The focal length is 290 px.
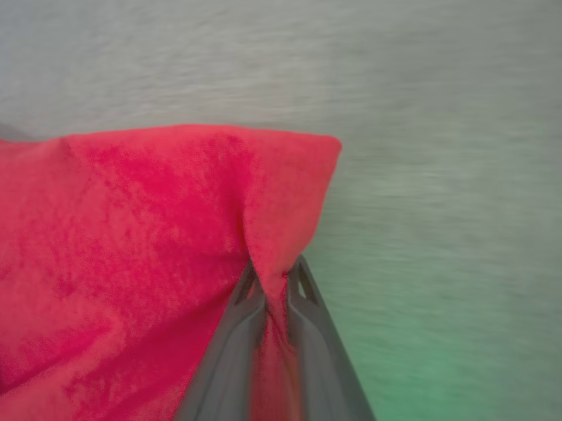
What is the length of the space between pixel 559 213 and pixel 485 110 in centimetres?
4.7

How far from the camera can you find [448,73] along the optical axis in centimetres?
11.8

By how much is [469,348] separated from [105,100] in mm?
188

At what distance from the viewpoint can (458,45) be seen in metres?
0.12

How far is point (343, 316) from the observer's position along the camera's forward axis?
110mm

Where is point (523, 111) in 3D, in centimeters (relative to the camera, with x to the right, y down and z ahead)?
(9.5, -3.8, 11.2)

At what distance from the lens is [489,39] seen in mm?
118

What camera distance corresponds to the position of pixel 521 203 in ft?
0.35

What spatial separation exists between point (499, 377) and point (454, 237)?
51mm

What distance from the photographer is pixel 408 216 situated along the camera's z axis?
0.11m

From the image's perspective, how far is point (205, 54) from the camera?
0.13 meters

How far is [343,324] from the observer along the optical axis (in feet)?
0.36

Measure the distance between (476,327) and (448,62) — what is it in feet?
0.34

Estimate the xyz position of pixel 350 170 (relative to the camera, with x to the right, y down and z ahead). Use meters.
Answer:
(0.027, -0.016, 0.116)

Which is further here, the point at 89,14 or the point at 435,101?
the point at 89,14

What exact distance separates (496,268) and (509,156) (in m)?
0.04

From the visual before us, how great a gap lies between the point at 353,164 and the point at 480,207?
49 mm

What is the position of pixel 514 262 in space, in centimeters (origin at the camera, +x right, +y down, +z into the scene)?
(8.4, 1.9, 10.4)

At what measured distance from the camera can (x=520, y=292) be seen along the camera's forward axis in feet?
0.34
